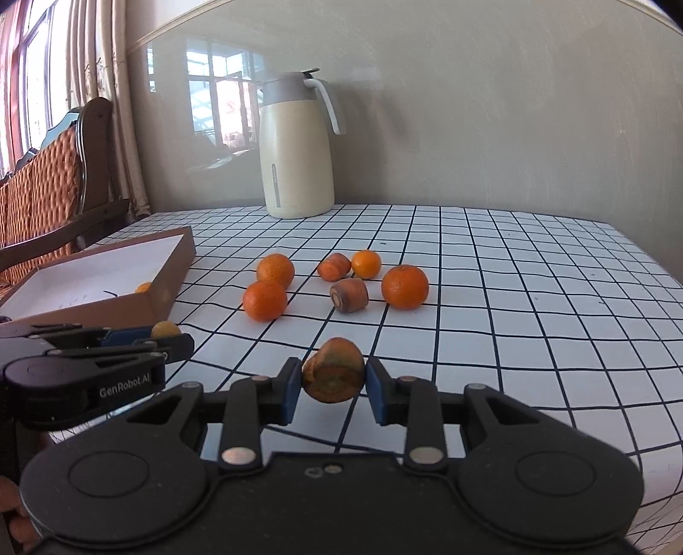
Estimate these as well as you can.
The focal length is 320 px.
between the orange @ (x=264, y=299) and the cream thermos jug, the smaller one irl is the orange.
Which way the orange @ (x=264, y=299) moves to reach the mottled orange-brown fruit @ (x=404, y=284), left or right in the image: right.
To reach the box @ (x=89, y=287), the orange @ (x=264, y=299) would have to move horizontally in the image, toward the left.
